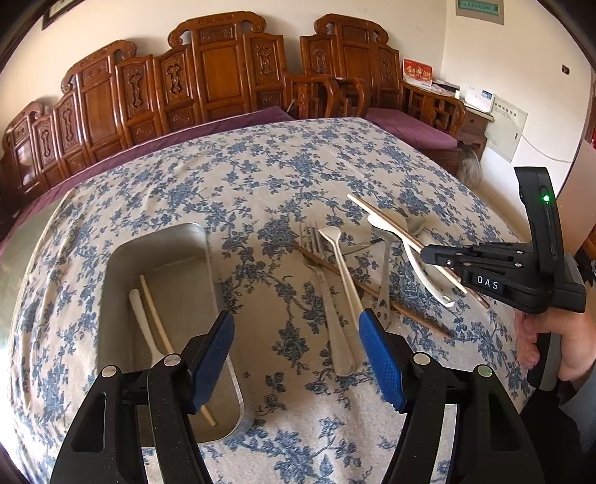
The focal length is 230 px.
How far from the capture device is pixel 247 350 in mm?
192

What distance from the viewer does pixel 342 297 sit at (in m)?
0.23

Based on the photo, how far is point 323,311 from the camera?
0.732ft

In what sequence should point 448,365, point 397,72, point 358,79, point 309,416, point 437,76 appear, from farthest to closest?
point 437,76 → point 397,72 → point 358,79 → point 448,365 → point 309,416

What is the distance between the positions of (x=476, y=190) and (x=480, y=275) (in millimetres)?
1796

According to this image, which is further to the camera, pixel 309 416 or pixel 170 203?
pixel 170 203

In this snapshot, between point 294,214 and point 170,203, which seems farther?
point 170,203

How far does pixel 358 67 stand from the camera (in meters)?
1.12

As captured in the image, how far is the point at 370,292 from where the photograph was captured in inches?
9.13

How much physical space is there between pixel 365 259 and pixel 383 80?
4.964 ft

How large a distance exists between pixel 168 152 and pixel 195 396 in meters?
0.62

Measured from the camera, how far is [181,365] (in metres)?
0.07

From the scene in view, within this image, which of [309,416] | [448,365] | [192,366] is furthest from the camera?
[448,365]

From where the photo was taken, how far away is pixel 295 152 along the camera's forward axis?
46.9 centimetres

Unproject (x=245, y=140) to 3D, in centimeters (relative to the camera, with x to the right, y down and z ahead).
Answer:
(-12.6, -24.9, 52.4)

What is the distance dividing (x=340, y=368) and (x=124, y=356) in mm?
207

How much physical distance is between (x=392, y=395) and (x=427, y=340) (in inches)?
6.55

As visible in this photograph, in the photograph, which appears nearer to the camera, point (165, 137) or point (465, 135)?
point (165, 137)

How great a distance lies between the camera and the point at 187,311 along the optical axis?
21.6cm

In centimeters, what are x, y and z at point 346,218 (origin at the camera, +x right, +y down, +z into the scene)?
(6.8, -3.4, 32.1)

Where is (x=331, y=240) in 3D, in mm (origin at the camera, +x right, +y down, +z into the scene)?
(38, -2, 260)

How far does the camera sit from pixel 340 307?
0.23 metres

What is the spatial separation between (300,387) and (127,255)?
0.758 feet
